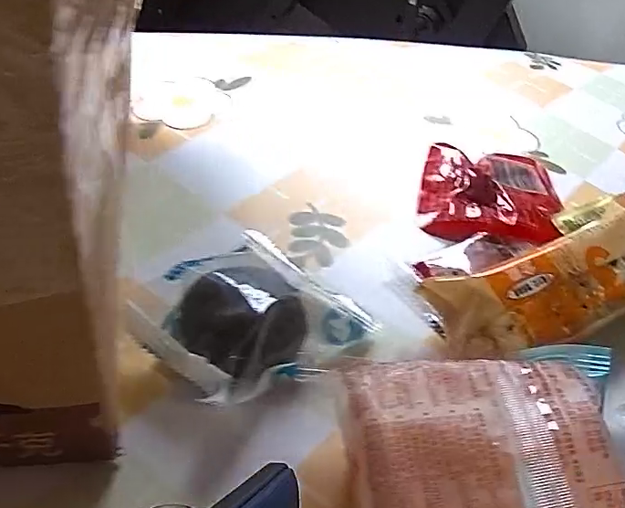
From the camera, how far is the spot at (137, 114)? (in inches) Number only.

14.8

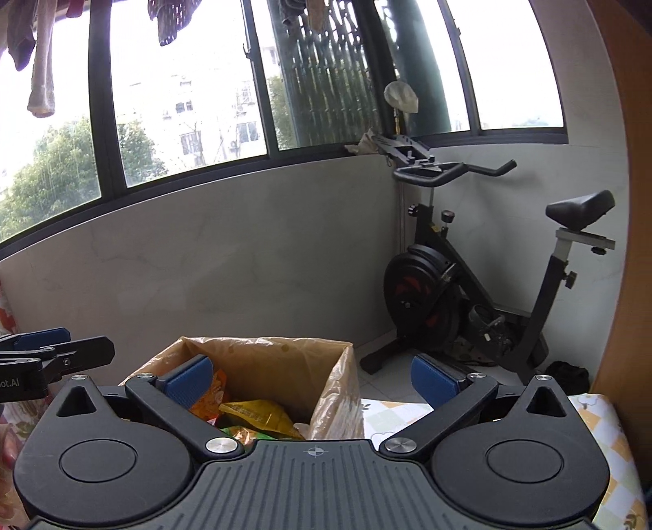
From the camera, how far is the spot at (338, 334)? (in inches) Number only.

62.3

